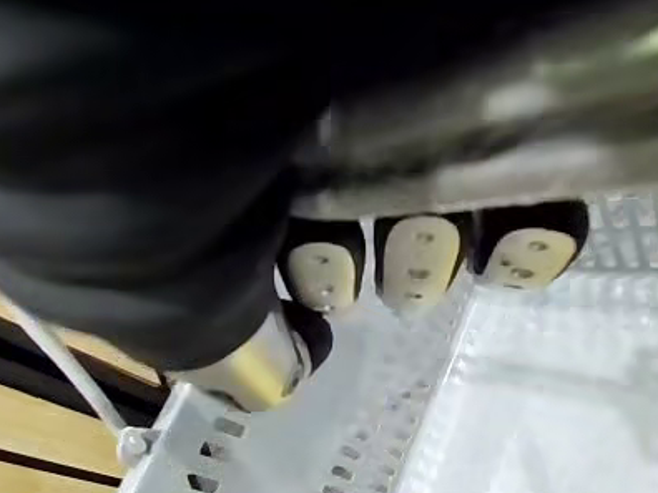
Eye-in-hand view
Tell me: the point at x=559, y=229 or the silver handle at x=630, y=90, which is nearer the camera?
The silver handle at x=630, y=90
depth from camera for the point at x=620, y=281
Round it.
32 centimetres
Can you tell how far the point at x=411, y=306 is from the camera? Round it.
11 centimetres
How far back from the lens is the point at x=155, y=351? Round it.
8 centimetres
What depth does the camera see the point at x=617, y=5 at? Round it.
5 centimetres
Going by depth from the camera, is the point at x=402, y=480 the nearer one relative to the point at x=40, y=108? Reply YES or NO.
NO
